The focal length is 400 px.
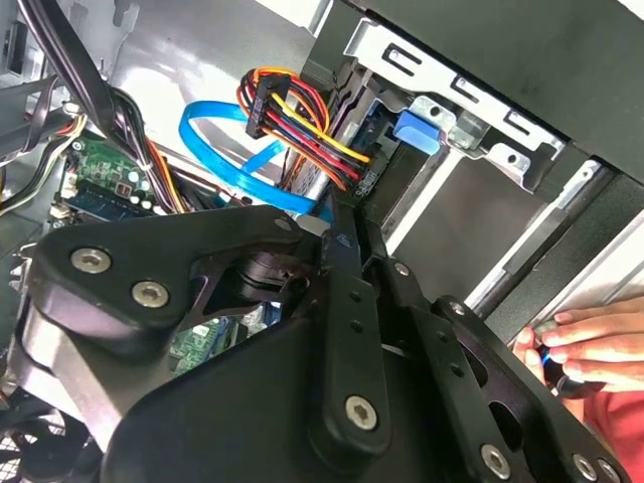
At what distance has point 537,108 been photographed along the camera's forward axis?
125 millimetres

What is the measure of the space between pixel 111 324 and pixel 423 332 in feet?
0.211

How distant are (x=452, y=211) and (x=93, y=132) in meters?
0.260

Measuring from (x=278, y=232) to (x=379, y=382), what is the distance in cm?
5.1

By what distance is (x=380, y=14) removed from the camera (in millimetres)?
112

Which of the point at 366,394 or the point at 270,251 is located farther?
the point at 270,251

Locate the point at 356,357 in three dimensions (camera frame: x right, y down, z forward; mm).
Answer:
(7, 22, 73)

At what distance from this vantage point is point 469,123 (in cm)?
14.5

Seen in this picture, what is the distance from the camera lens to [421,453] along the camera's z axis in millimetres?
69

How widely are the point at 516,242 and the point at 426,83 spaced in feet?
0.242

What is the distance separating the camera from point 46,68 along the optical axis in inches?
10.37

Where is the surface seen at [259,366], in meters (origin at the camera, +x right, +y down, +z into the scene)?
(-0.011, 0.023, 0.071)

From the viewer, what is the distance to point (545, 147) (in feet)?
0.460

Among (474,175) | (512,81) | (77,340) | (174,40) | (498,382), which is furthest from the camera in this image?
(174,40)

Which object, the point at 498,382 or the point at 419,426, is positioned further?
the point at 498,382

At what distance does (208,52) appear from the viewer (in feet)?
0.896

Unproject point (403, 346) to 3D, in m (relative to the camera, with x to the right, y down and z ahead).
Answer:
(0.020, 0.026, 0.098)

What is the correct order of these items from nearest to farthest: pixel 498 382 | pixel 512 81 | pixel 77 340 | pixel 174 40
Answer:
pixel 77 340
pixel 498 382
pixel 512 81
pixel 174 40

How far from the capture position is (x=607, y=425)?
1.924ft

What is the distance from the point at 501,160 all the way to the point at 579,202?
0.032 meters

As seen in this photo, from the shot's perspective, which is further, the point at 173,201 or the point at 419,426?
the point at 173,201

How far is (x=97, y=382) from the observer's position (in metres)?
0.062

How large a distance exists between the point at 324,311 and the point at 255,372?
0.020 metres
